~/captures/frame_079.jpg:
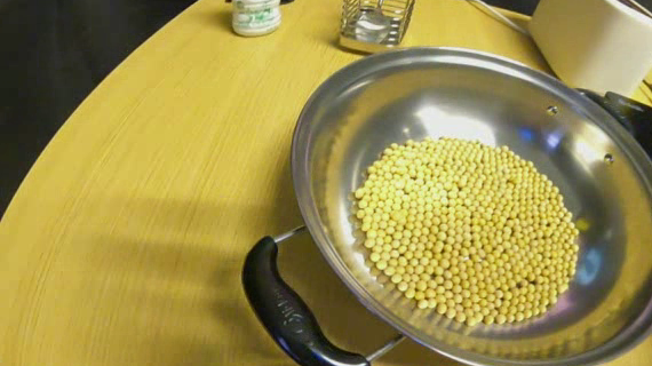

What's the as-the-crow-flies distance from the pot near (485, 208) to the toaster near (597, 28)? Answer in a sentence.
The segment joining the pot near (485, 208) and the toaster near (597, 28) has a length of 0.326 m.
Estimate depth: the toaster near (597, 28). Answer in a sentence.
In camera coordinates, the toaster near (597, 28) has a depth of 0.324 m.
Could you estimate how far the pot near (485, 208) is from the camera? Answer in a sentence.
From the lens, the pot near (485, 208) is about 0.252 m away.
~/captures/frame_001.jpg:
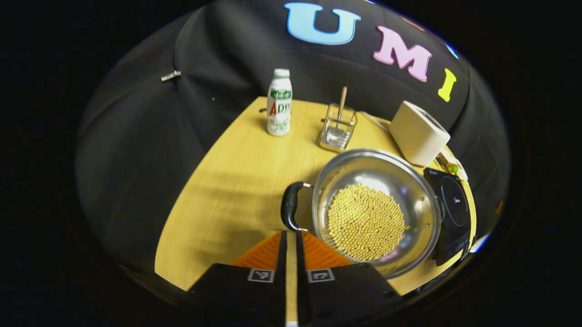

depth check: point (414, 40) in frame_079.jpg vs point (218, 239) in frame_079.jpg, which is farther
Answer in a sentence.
Between point (414, 40) in frame_079.jpg and point (218, 239) in frame_079.jpg, the object deeper in the scene is point (414, 40) in frame_079.jpg.
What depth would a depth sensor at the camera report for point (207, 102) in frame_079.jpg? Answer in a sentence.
Point (207, 102) in frame_079.jpg sits 0.343 m from the camera.
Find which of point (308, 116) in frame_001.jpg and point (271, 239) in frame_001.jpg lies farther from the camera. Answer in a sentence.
Measured from the camera, the farther of point (308, 116) in frame_001.jpg and point (271, 239) in frame_001.jpg is point (308, 116) in frame_001.jpg.
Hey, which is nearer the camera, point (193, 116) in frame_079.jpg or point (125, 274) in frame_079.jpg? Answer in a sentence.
Between point (193, 116) in frame_079.jpg and point (125, 274) in frame_079.jpg, the lens is nearest to point (125, 274) in frame_079.jpg.
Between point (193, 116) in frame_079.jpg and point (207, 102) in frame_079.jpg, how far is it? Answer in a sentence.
Measured point to point, point (207, 102) in frame_079.jpg and point (193, 116) in frame_079.jpg are 0.024 m apart.
